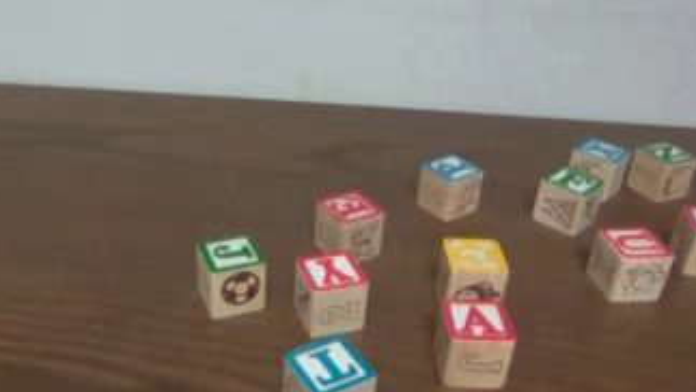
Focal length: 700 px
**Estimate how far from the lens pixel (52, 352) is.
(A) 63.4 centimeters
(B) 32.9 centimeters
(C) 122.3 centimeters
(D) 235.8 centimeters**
B

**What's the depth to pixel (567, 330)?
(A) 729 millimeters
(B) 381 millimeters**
B

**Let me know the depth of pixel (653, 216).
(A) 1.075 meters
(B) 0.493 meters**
B

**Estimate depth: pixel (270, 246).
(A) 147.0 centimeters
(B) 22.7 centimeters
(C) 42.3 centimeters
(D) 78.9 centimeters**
C

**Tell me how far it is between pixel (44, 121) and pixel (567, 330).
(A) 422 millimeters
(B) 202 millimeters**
A

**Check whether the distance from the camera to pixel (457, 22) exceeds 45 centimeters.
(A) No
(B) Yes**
B

